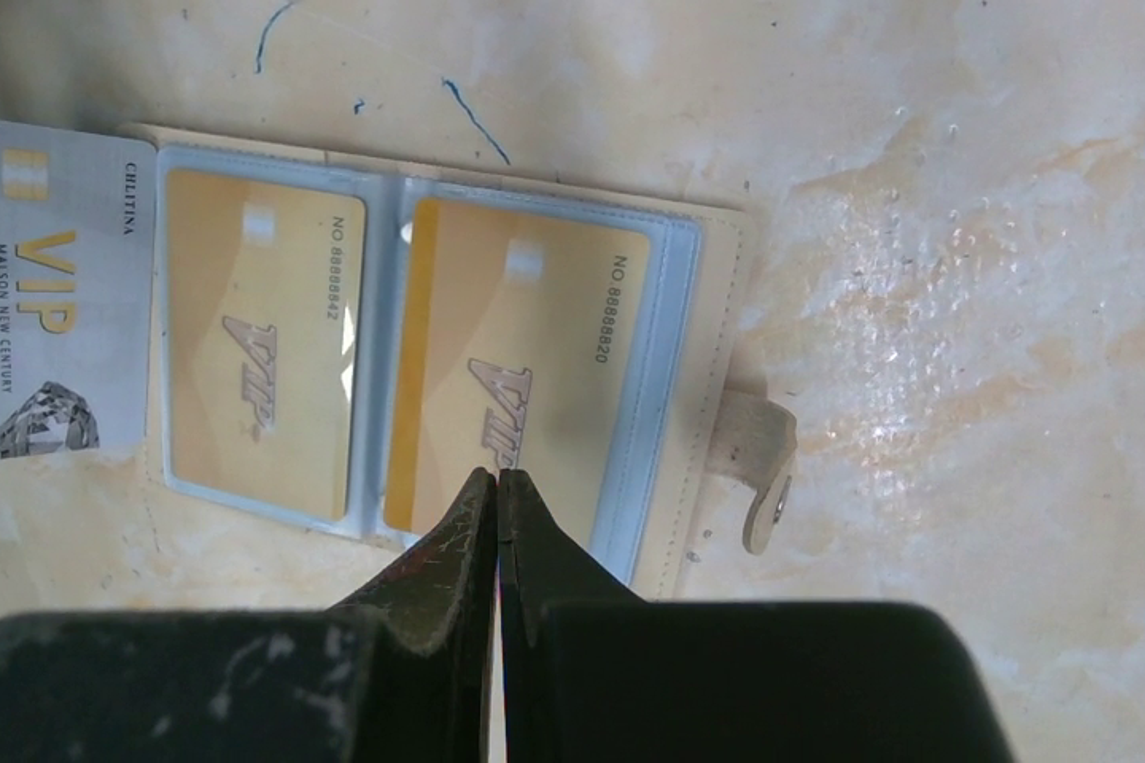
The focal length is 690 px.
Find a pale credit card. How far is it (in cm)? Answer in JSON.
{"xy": [21, 374], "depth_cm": 17.2}
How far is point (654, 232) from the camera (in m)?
0.15
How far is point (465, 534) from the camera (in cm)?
10.2
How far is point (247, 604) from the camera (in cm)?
21.3
